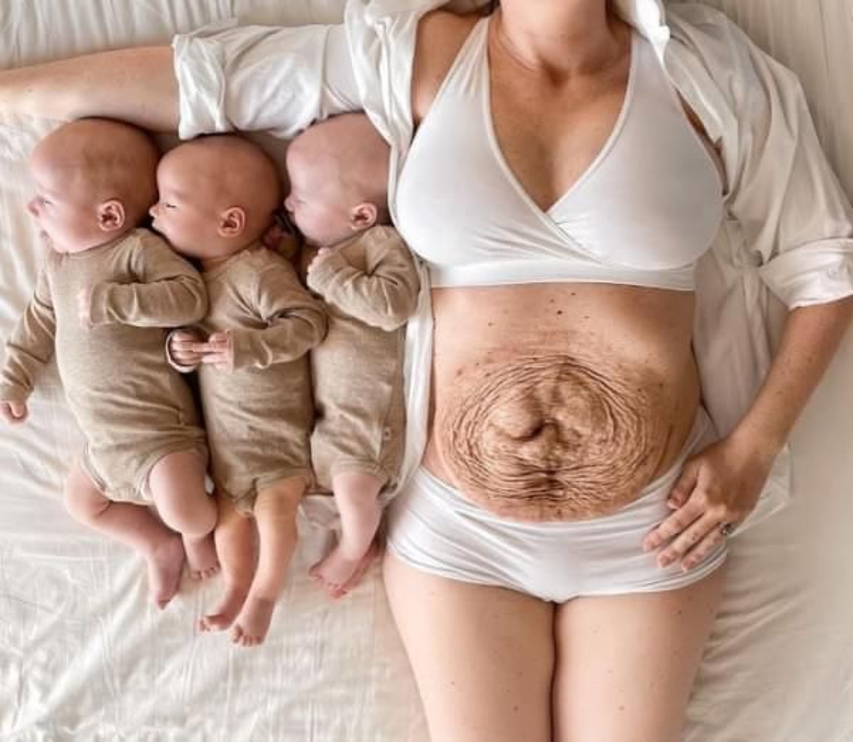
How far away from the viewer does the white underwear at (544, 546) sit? Estimated at 1.74 m.
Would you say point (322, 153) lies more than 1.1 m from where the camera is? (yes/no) Yes
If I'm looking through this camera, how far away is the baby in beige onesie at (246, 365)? Looks like 1.71 m.
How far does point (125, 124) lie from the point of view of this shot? It's roughly 1.77 m from the lens.
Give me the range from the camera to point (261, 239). Roughly 1.79 m from the viewpoint.
